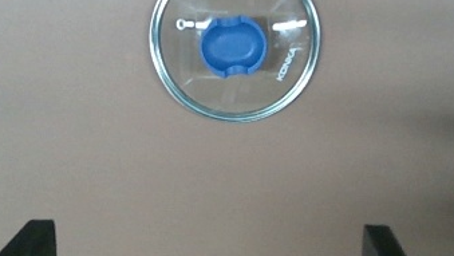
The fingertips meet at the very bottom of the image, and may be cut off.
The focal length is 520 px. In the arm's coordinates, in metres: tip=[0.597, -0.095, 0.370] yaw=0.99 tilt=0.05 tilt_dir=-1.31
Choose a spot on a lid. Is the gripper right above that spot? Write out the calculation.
Lid: pixel (236, 36)
Going straight down, the gripper lands at: (245, 71)
Error right in the picture ≈ -0.006 m
Error up in the picture ≈ 0.042 m
Picture right, in the arm's axes = (cos(yaw), sin(yaw)) = (cos(0.99), sin(0.99)) = (0.549, 0.836)
Picture up, in the arm's axes = (-sin(yaw), cos(yaw)) = (-0.836, 0.549)
Move = error right × picture right + error up × picture up = -0.006 × (0.549, 0.836) + 0.042 × (-0.836, 0.549) = (-0.038, 0.018) m
New position = tip + move = (0.597, -0.095) + (-0.038, 0.018) = (0.559, -0.077) m
Distance to move = √((-0.038)² + 0.018²) = 0.042 m
Lined up (within 0.02 m)? 0.042 ≥ 0.02, so no
